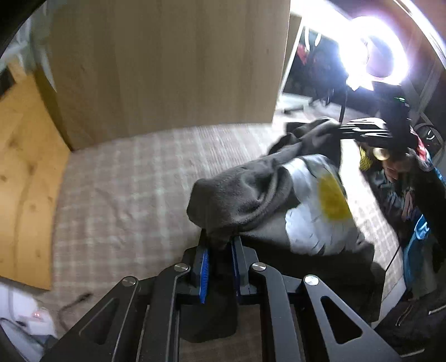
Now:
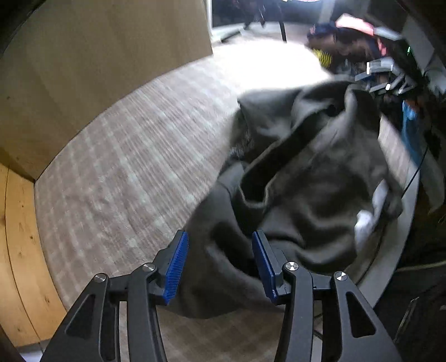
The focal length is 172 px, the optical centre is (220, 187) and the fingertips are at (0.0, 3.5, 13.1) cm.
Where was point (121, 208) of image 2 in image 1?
[142, 230]
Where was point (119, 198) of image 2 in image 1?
[143, 221]
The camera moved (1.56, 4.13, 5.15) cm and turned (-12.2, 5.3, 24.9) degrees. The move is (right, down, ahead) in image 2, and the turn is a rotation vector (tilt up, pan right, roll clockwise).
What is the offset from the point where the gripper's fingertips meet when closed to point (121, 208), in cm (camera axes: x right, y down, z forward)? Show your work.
Match in image 1: (142, 230)
Lens distortion: too large to triangulate
Depth by eye ≈ 21.5 cm
Right of the camera ≈ -14.2 cm
Down from the camera ≈ 3.0 cm
From the fingertips = (right, down, depth) − fingertips = (-14.2, 3.0, 21.5) − (0.0, 3.5, 13.1) = (-14.2, -0.5, 8.4) cm
Between the fingers? no
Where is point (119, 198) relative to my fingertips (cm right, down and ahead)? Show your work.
Match in image 1: (143, 221)
Lens distortion: too large to triangulate
Depth by eye ≈ 22.0 cm
Right of the camera ≈ -14.8 cm
Down from the camera ≈ 1.7 cm
From the fingertips = (right, down, depth) − fingertips = (-14.8, 1.7, 22.0) − (0.0, 3.5, 13.1) = (-14.8, -1.8, 8.9) cm
Between the fingers? no
